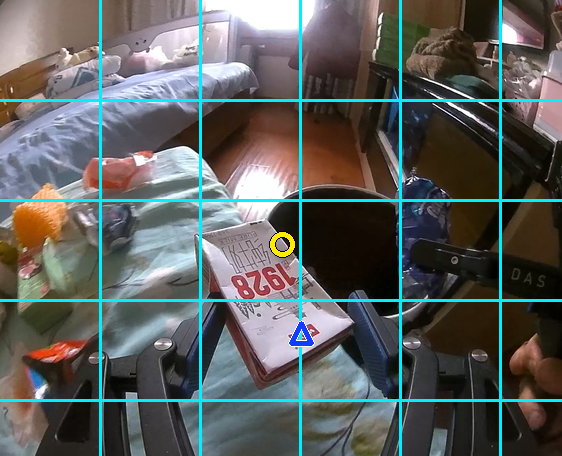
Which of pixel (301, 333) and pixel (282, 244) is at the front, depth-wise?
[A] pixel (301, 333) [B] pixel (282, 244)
[A]
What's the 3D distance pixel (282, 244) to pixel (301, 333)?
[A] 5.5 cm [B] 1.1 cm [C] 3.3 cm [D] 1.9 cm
[A]
